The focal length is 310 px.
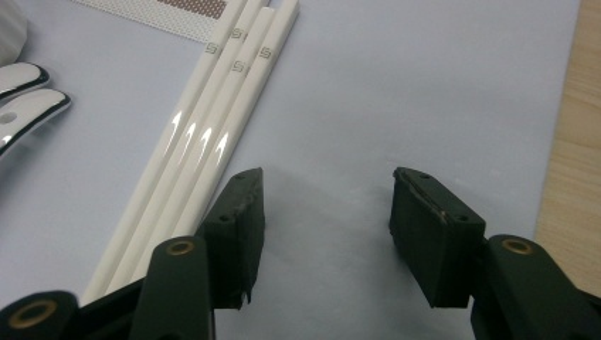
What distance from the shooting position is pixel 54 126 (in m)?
0.125

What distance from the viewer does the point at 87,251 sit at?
10.8 cm

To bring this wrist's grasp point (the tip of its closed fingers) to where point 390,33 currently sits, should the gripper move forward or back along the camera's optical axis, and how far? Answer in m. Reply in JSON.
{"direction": "forward", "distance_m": 0.025}

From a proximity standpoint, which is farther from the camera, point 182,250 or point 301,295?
point 301,295

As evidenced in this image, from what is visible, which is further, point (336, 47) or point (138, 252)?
point (336, 47)

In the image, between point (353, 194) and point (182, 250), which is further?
point (353, 194)

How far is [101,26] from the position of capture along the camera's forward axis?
0.143 meters

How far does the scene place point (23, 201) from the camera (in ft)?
0.377

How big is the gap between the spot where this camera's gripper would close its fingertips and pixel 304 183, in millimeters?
8

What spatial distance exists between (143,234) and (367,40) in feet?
0.393

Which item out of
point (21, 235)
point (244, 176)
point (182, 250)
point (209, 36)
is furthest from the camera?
point (209, 36)

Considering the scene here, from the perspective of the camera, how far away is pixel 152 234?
106 mm

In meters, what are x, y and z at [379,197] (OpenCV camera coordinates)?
(0.029, 0.010, 0.112)

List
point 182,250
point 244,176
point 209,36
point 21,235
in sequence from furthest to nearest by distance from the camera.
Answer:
point 209,36, point 21,235, point 244,176, point 182,250

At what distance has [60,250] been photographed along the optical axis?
0.356 ft

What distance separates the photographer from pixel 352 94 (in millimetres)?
127

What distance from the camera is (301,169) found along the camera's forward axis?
0.116 meters

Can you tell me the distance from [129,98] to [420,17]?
133mm

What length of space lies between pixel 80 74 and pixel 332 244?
0.130 meters

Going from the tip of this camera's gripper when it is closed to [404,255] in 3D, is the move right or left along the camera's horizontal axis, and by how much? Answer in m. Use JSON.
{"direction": "right", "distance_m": 0.019}

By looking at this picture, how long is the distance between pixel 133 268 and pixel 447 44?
152 mm

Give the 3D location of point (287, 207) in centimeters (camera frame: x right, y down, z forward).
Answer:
(-0.5, 1.4, 11.1)

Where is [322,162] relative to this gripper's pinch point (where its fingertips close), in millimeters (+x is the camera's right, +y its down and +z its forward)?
(0, -10, 4)

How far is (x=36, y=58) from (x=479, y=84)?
19.4 centimetres

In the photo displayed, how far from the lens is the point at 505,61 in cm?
13.0

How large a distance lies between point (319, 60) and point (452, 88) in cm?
5.7

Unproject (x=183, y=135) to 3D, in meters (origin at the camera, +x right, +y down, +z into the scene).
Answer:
(-0.045, -0.013, 0.119)
